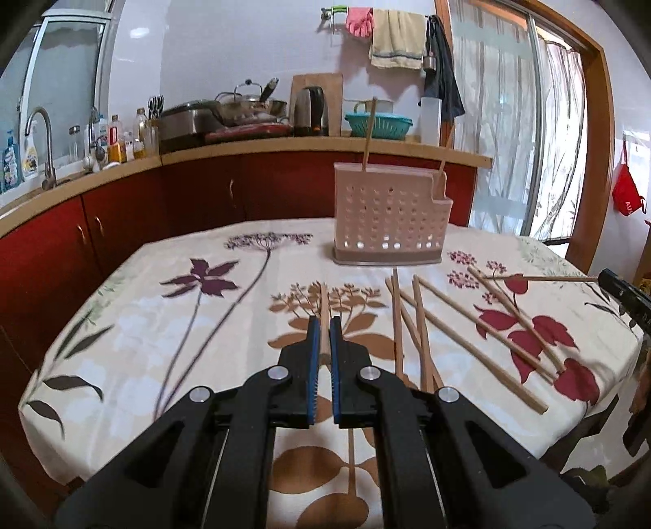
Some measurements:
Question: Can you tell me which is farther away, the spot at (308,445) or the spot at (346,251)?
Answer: The spot at (346,251).

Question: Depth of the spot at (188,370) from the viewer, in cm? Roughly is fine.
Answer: Approximately 20cm.

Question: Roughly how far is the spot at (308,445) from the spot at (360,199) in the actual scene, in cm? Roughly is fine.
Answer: Approximately 30cm.

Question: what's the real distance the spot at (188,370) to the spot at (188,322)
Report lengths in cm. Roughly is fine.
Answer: Approximately 7cm.

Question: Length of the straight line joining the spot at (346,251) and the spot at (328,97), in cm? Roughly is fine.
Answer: Approximately 100cm.

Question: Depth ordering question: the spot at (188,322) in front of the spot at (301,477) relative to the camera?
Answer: No.

